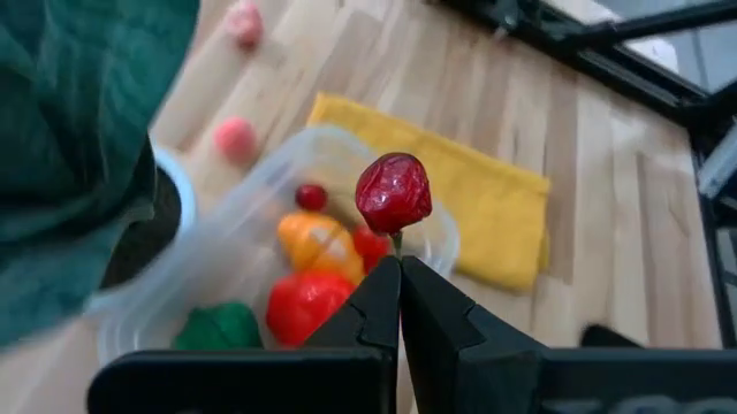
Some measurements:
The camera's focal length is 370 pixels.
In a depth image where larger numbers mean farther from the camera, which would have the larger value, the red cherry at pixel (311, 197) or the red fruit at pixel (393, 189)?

the red cherry

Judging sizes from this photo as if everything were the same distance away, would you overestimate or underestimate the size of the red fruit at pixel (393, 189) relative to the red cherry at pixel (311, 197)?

overestimate

